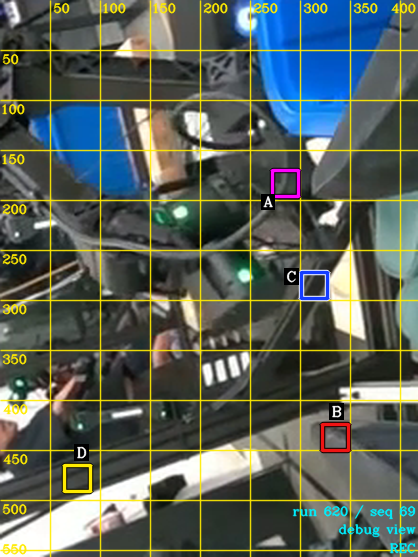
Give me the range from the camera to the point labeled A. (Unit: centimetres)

About 53.8 cm.

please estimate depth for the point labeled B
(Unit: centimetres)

About 9.3 cm.

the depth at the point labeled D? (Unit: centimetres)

About 65.1 cm.

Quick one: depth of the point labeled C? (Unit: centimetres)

About 71.9 cm.

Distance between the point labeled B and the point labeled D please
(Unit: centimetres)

About 61.1 cm.

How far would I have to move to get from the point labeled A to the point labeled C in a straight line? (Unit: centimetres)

About 20.9 cm.

